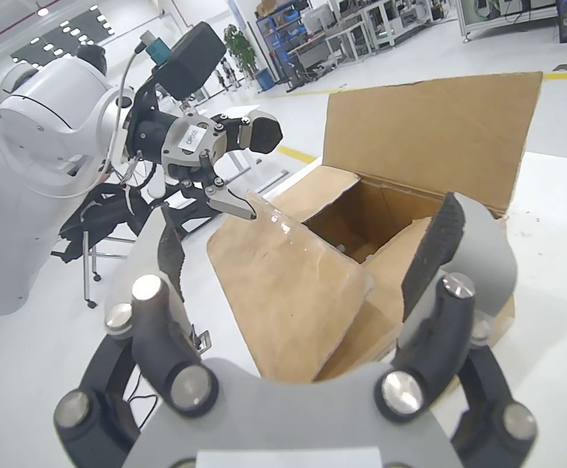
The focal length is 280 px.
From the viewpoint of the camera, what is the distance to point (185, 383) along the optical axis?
6.2 cm

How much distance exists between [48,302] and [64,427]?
11.319ft

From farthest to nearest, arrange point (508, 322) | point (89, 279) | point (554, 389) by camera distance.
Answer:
point (89, 279)
point (508, 322)
point (554, 389)

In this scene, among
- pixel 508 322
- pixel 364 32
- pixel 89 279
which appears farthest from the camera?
pixel 364 32

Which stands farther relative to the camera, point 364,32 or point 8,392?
point 364,32

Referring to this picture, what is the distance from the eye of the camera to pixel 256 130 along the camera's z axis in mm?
323

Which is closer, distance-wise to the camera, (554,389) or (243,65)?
(554,389)

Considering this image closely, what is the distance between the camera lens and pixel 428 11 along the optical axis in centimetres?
398.8

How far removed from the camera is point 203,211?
2351mm

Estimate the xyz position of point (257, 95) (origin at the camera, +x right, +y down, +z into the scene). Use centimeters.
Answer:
(-71.1, -338.5, 652.2)

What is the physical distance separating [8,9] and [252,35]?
191.53 inches

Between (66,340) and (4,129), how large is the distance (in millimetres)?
2336

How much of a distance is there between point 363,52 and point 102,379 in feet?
19.18

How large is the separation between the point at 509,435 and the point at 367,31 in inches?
224.33

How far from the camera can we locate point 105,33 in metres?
5.84

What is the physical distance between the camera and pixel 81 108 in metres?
0.28

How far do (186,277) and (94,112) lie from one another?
1.79 m

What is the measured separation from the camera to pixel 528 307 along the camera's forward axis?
306 millimetres

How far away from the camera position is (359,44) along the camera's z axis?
15.099 ft

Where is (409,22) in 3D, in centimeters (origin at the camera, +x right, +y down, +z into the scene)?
(213.5, -360.8, 415.5)

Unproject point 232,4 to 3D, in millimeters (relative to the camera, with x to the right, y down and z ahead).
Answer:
(-1224, -5214, 5735)

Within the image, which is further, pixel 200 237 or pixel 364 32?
pixel 364 32

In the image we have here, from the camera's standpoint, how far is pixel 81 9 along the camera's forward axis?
545.4 cm
